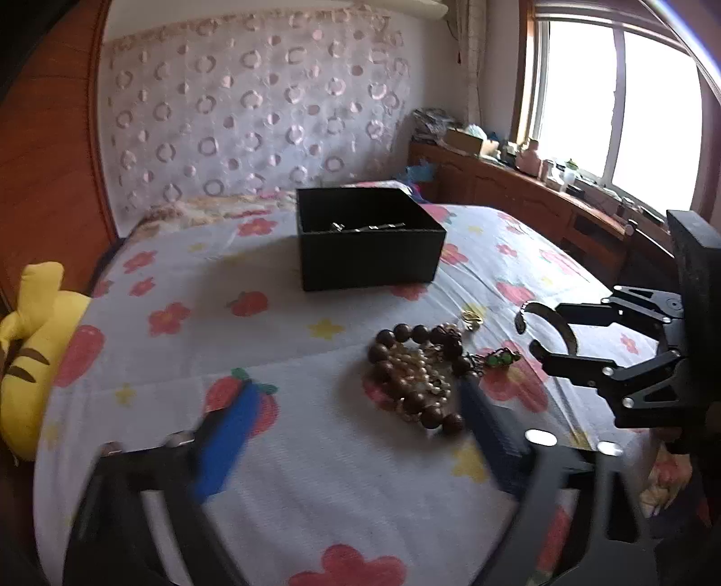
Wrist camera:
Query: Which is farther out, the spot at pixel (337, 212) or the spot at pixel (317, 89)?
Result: That's the spot at pixel (317, 89).
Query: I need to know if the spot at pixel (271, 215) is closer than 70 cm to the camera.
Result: Yes
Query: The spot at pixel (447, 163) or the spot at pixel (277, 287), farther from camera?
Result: It would be the spot at pixel (447, 163).
